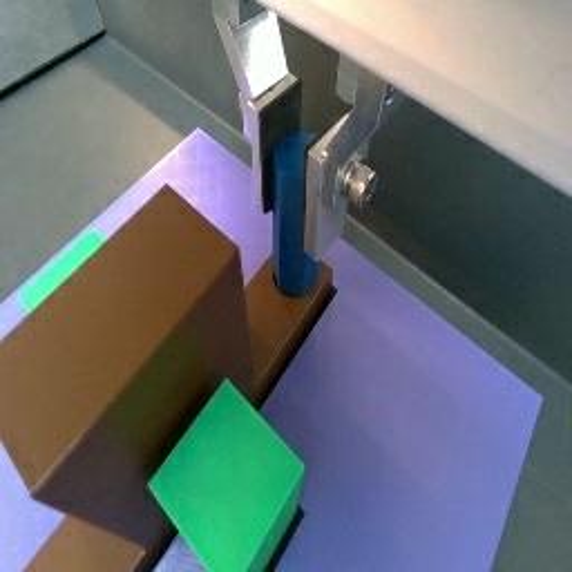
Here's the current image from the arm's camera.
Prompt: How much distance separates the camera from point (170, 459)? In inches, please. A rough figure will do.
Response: 4 in

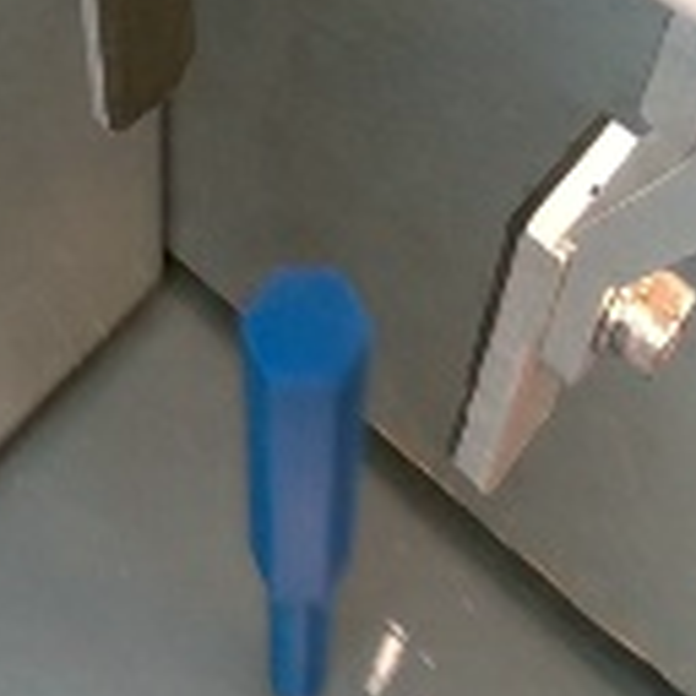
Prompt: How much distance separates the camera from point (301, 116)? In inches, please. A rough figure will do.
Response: 10 in

